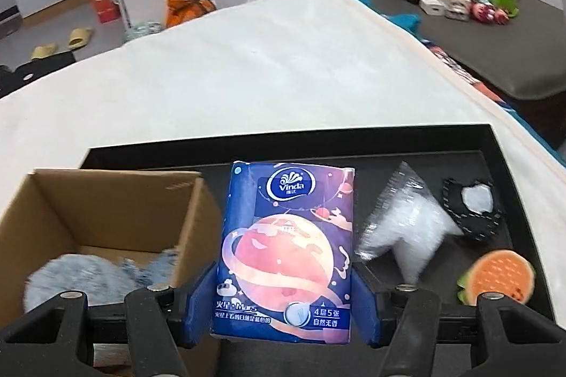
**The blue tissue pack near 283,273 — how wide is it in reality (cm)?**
4.2 cm

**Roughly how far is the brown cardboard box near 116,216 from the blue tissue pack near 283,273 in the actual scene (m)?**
0.210 m

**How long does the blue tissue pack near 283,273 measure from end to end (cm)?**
6.0 cm

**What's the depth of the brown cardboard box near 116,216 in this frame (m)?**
0.290 m

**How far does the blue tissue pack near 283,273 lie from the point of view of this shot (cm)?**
12.4 cm

